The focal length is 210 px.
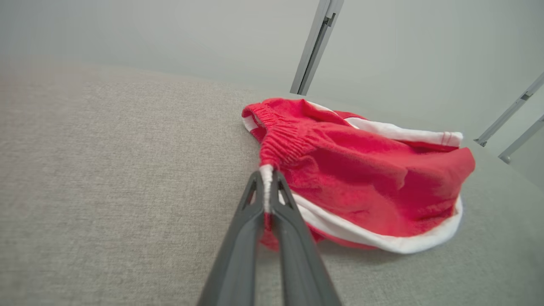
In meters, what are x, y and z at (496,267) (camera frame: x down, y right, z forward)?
(0.108, 0.231, 0.198)

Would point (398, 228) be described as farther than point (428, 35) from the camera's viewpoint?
No

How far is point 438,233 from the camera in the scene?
18.2 centimetres

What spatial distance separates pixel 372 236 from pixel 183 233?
0.451 ft

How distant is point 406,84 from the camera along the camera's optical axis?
763 millimetres

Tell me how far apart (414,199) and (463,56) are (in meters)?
0.88

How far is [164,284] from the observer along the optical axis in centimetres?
11.8

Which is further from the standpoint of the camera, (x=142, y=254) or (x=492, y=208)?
(x=492, y=208)

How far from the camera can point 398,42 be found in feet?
2.16

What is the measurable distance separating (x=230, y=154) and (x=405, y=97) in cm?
85.5

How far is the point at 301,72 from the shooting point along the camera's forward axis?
681 mm

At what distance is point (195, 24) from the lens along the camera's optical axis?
0.54 m

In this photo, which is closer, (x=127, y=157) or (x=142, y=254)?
(x=142, y=254)

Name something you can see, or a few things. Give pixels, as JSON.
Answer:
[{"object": "gathered elastic waistband", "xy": [282, 142]}]

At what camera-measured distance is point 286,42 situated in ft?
1.99

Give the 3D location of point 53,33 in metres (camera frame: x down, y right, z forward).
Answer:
(-0.325, -0.550, 0.482)

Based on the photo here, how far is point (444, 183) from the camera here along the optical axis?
0.575ft

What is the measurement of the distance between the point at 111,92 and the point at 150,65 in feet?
1.35
